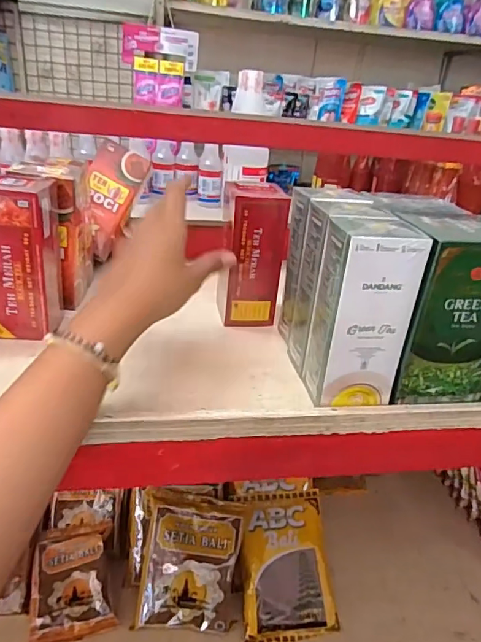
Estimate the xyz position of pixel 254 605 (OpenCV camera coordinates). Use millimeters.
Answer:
(18, 365, 625)

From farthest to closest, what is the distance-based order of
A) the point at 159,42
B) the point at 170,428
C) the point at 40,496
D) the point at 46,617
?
the point at 159,42, the point at 46,617, the point at 170,428, the point at 40,496

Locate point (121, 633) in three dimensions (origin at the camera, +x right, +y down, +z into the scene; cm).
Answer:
(-15.1, 39.6, 61.7)

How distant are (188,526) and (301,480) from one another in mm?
189

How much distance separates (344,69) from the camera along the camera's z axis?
6.582ft

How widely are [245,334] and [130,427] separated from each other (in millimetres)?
190

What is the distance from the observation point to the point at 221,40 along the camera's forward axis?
1914mm

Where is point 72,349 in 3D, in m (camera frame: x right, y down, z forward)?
(-0.108, 0.018, 0.312)

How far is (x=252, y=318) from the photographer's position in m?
0.516

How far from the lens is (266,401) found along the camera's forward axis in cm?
40.3

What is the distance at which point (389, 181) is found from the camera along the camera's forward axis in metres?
1.007

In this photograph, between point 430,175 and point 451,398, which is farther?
point 430,175

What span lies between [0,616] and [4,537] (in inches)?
17.44

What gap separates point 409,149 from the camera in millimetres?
1021

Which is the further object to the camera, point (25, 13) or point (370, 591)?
point (25, 13)

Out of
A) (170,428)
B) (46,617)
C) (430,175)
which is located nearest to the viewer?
(170,428)

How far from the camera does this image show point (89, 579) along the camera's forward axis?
63.7 centimetres

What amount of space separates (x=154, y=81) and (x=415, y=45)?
1.099m

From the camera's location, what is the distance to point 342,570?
0.712 meters

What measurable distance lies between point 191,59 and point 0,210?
1.329m

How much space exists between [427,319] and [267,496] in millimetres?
433

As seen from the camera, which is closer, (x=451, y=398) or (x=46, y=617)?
(x=451, y=398)

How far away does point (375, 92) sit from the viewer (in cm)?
169.4
